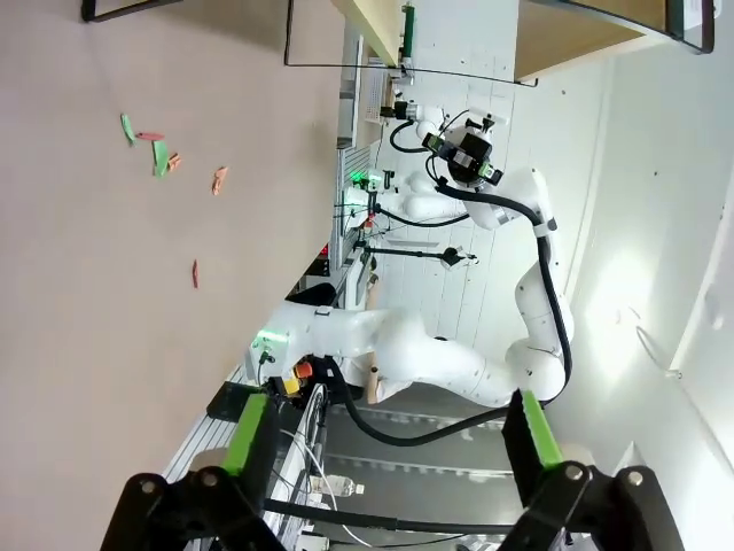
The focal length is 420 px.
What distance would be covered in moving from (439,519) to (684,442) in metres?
1.735

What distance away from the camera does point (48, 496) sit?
190 millimetres

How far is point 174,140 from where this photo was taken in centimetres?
31.9

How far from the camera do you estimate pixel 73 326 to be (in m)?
0.226

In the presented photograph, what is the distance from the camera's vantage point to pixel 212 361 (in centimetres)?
44.9

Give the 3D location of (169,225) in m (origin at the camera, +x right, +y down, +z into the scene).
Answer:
(-0.172, -0.049, 0.333)

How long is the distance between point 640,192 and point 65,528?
11.030 ft

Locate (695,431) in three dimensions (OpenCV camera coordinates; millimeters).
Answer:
(1942, 881, 1784)

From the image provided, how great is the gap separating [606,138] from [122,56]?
371.7cm

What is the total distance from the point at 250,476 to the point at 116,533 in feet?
0.138

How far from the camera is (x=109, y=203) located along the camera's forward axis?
250mm

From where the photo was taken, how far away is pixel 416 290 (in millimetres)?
3875

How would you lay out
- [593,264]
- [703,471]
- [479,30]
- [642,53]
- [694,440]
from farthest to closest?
1. [593,264]
2. [479,30]
3. [642,53]
4. [694,440]
5. [703,471]

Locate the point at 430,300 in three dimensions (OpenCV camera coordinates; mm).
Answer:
(602, 174, 3884)

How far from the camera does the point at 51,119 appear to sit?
0.584 feet

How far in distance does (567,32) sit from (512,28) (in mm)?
3310

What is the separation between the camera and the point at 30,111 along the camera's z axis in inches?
6.29

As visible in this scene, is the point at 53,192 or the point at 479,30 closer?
the point at 53,192

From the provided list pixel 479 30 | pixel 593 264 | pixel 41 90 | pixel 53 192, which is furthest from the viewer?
pixel 593 264

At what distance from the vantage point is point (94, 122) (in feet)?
0.711

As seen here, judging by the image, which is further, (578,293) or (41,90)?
(578,293)

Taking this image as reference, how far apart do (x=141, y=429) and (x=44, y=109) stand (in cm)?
26.7

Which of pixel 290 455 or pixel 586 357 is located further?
pixel 586 357
